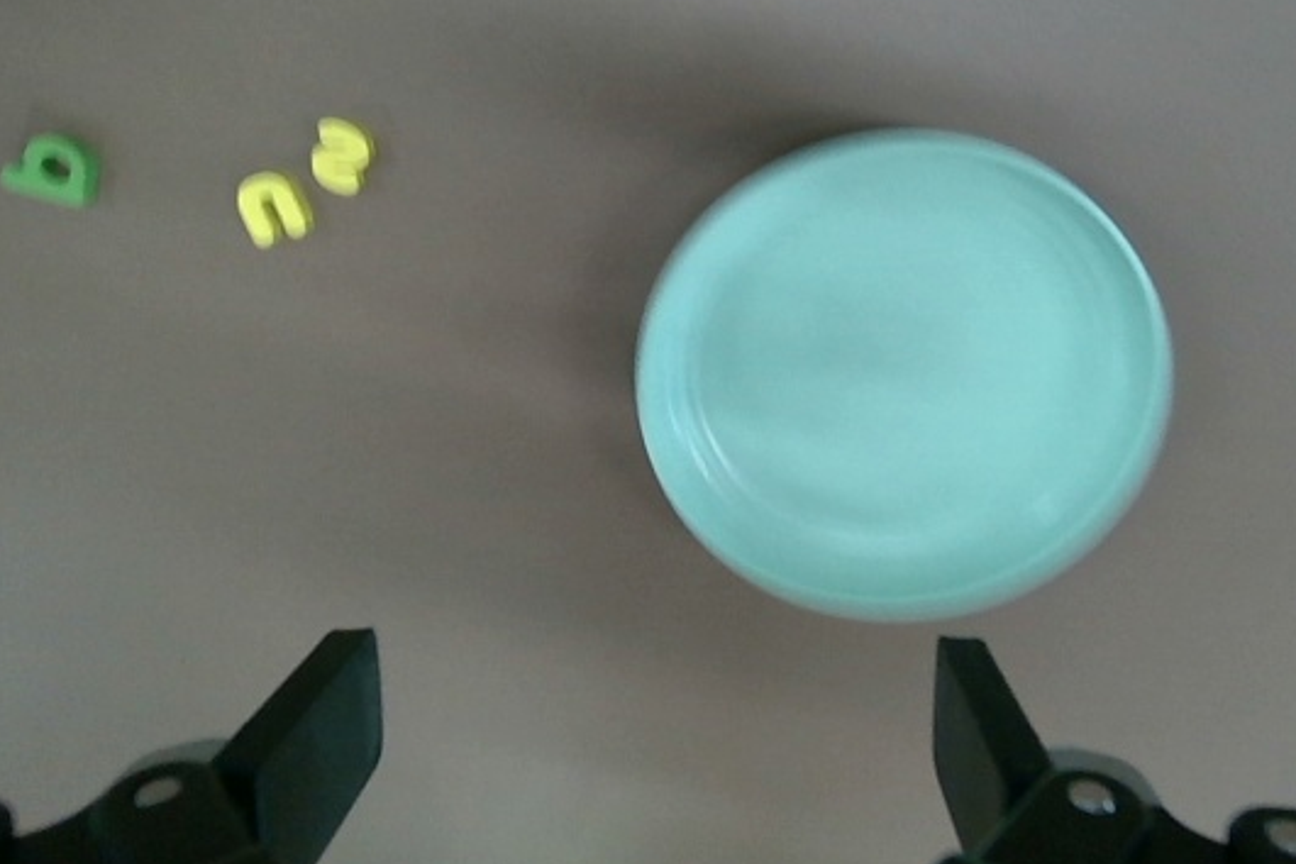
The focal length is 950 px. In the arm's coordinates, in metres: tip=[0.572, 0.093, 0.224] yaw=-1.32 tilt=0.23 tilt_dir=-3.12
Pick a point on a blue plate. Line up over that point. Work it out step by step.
Blue plate: at (904, 360)
Going straight down, the gripper lands at: (722, 290)
Gap right in the image: about 0.071 m
Gap up in the image: about -0.033 m
Image right, in the arm's axes = (cos(yaw), sin(yaw)) = (cos(-1.32), sin(-1.32)) = (0.248, -0.969)
Image up, in the arm's axes = (-sin(yaw), cos(yaw)) = (0.969, 0.248)
Move = gap right * image right + gap up * image up = 0.071 * (0.248, -0.969) + (-0.033) * (0.969, 0.248) = (-0.014, -0.077) m
New position = tip + move = (0.572, 0.093) + (-0.014, -0.077) = (0.558, 0.016) m
Distance to move = sqrt((-0.014)^2 + (-0.077)^2) = 0.078 m
Already lined up (within 0.02 m)? 0.078 >= 0.02, so no
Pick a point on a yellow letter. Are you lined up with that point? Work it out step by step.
Yellow letter: at (274, 208)
Going straight down, the gripper lands at: (722, 290)
Gap right in the image: about -0.176 m
Gap up in the image: about 0.029 m
Image right, in the arm's axes = (cos(yaw), sin(yaw)) = (cos(-1.32), sin(-1.32)) = (0.248, -0.969)
Image up, in the arm's axes = (-sin(yaw), cos(yaw)) = (0.969, 0.248)
Move = gap right * image right + gap up * image up = -0.176 * (0.248, -0.969) + 0.029 * (0.969, 0.248) = (-0.016, 0.178) m
New position = tip + move = (0.572, 0.093) + (-0.016, 0.178) = (0.556, 0.271) m
Distance to move = sqrt((-0.016)^2 + 0.178^2) = 0.179 m
Lined up (within 0.02 m)? 0.179 >= 0.02, so no
